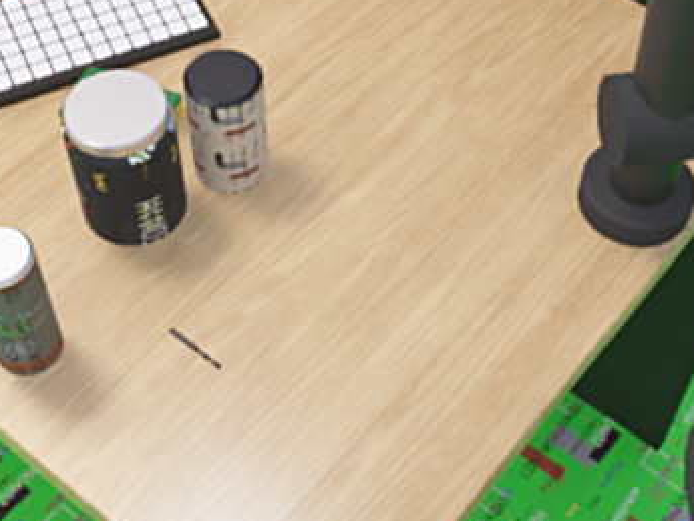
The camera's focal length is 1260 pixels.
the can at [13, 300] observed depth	93.3 cm
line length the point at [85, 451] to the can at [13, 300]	13.5 cm
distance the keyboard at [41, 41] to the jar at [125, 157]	27.6 cm
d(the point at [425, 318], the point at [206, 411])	19.4 cm
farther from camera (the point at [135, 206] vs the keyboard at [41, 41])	The keyboard at [41, 41]
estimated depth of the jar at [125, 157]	99.7 cm
